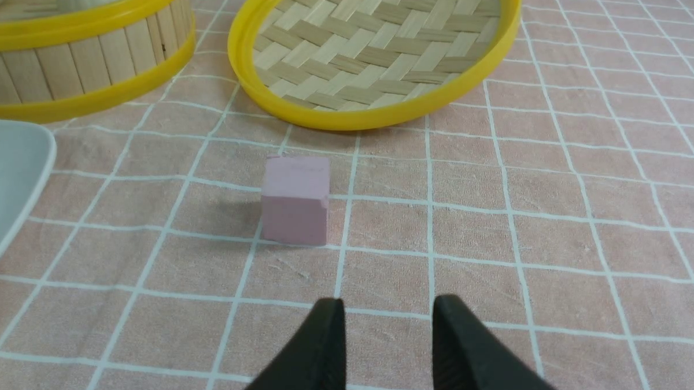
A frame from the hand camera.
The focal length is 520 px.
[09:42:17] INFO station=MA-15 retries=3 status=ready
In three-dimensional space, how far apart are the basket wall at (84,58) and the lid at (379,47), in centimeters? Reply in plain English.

~20.7 cm

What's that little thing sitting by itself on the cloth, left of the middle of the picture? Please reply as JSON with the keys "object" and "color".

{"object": "cube", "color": "pinkish purple"}

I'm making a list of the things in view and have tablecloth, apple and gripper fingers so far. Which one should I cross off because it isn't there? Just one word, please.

Apple

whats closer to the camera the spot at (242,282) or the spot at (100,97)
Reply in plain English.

That would be the spot at (242,282).

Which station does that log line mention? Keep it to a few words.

Station MA-15

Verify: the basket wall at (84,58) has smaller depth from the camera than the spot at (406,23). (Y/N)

Y

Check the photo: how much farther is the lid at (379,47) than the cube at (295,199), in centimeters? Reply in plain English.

About 14.9 cm further away.

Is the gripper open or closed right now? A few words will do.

It's open

